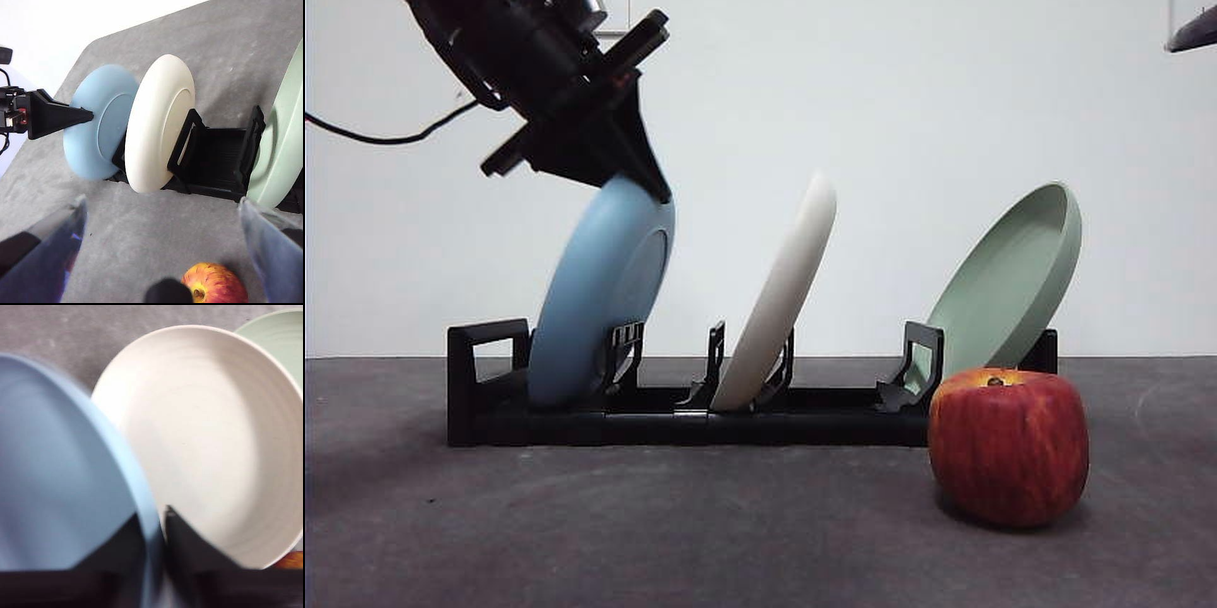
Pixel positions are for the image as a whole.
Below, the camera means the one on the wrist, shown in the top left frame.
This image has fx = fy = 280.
For the arm to point straight at the apple at (211, 282), its up/down shift in the gripper's own frame is sixteen centimetres down.
Lining my fingers up with the apple at (211, 282) takes a sideways move of five centimetres to the right.
Along the gripper's pointing direction, the apple at (211, 282) lies ahead of the fingertips by eleven centimetres.
